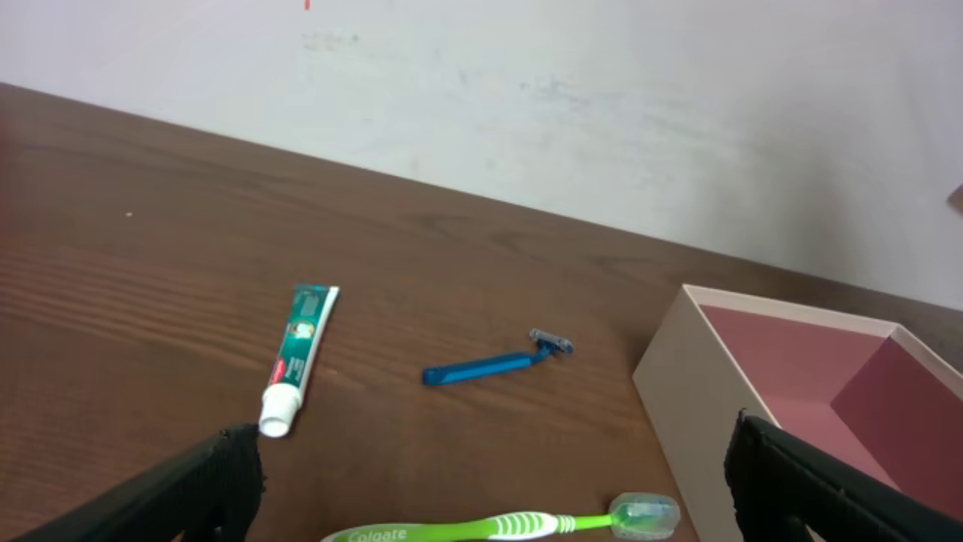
Query: Tell me the distance from the viewpoint to the toothpaste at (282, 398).
A. 26.8 cm B. 13.2 cm
Result: A.
Query: How should I move — left/right, up/down — so the gripper aims at the green toothbrush?
A. left by 8.6 cm; up by 16.6 cm B. right by 8.6 cm; down by 16.6 cm C. right by 8.6 cm; up by 16.6 cm D. left by 8.6 cm; down by 16.6 cm
Result: B.
Query: Checking alignment with the blue razor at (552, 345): does the arm go left or right?
A. right B. left
Result: A.
Query: Determine the left-right offset of the toothpaste from the fingertips.
A. right by 11.1 cm B. left by 11.1 cm
Result: B.
